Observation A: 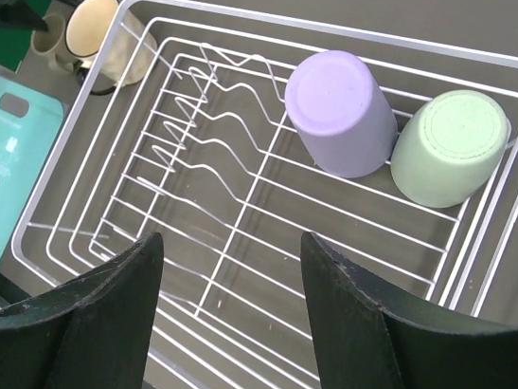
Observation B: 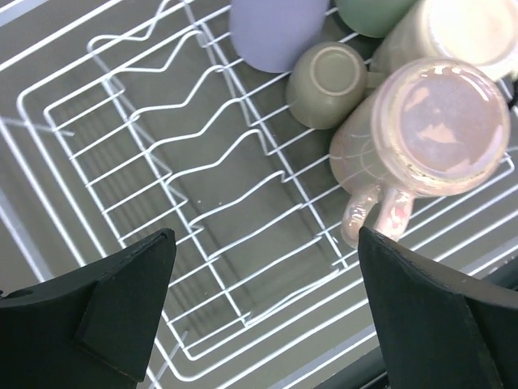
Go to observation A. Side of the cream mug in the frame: left.
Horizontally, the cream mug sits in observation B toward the right.
